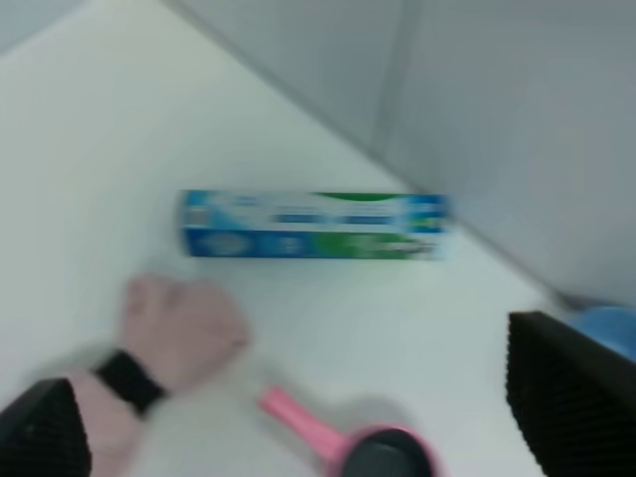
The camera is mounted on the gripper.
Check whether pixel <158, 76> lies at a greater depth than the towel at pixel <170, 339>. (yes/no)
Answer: Yes.
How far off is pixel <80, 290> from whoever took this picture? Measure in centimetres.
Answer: 54.7 centimetres.
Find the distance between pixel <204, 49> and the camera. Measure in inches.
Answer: Looks like 27.3 inches.
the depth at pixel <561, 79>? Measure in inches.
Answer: That's 15.7 inches.
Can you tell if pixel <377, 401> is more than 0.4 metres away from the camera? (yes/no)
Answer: Yes.
